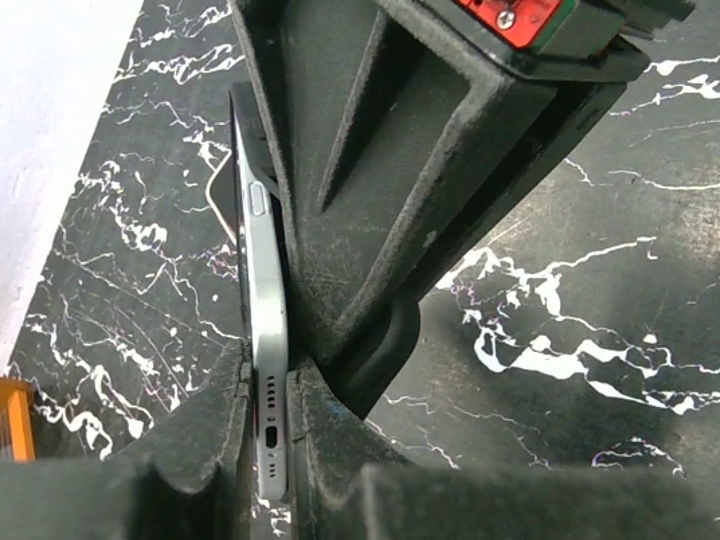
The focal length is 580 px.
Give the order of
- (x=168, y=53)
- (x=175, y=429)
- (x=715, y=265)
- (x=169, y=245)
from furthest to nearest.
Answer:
1. (x=168, y=53)
2. (x=169, y=245)
3. (x=715, y=265)
4. (x=175, y=429)

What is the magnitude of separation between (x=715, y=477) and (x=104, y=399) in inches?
16.14

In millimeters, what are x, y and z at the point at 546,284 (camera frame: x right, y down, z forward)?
(85, 7, 282)

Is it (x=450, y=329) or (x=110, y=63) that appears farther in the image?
(x=110, y=63)

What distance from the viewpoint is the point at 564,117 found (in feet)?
0.37

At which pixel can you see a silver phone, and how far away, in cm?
(265, 282), 12.6 cm

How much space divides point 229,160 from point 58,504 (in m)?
0.43

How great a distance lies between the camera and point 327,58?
0.12 m

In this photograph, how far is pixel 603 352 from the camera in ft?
0.85

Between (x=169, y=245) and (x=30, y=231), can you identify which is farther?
(x=30, y=231)

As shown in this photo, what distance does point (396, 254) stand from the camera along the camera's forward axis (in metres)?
0.11

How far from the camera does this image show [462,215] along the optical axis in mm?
126

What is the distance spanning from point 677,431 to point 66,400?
0.46 metres

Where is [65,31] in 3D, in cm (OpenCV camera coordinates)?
(-30.6, -24.9, 57.3)

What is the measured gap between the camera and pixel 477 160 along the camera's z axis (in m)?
0.10

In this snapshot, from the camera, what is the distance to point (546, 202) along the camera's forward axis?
0.960 feet

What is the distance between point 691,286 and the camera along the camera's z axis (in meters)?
0.25

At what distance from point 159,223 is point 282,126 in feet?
1.25
